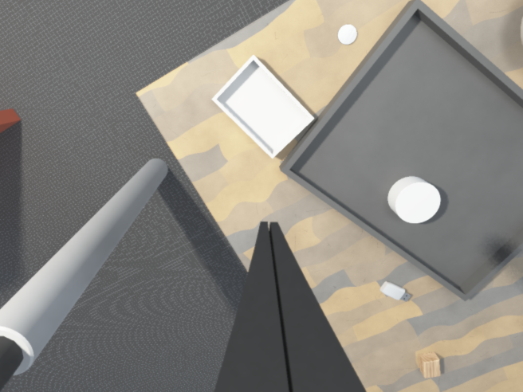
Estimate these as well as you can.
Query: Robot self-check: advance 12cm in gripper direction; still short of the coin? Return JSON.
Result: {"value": true}
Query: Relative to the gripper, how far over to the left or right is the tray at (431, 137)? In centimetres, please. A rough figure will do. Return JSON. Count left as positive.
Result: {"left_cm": -22}
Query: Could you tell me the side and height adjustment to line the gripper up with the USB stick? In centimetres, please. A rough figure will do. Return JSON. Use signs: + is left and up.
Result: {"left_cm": -20, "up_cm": -27}
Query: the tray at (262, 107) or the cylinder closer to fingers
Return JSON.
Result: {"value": "tray"}
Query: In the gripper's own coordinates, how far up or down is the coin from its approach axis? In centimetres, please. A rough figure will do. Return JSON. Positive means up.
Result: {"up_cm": 5}
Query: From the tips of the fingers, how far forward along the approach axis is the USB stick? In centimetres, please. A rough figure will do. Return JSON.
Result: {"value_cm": 23}
